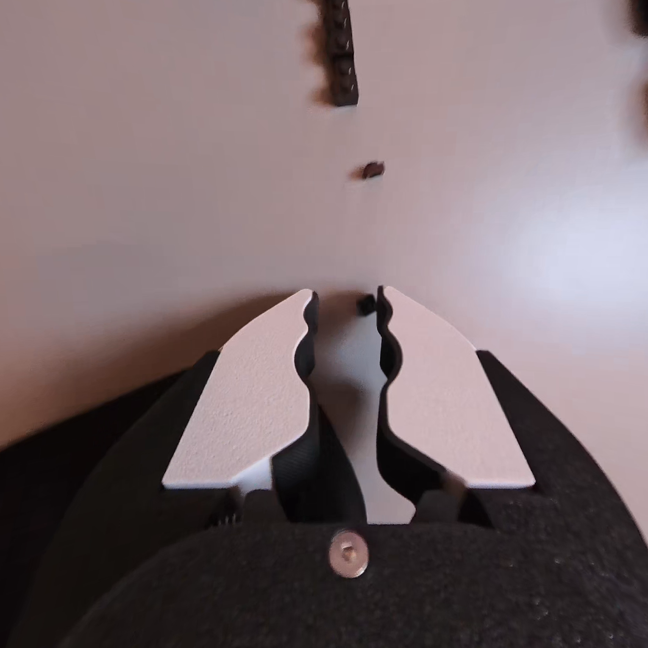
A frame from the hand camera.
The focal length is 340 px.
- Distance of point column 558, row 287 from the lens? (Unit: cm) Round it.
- 15 cm
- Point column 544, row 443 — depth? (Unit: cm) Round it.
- 7 cm
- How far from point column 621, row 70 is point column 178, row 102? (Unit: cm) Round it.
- 19 cm
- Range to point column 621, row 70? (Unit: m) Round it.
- 0.13 m
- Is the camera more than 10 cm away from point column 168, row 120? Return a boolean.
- true
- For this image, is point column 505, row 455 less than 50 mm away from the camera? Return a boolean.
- false
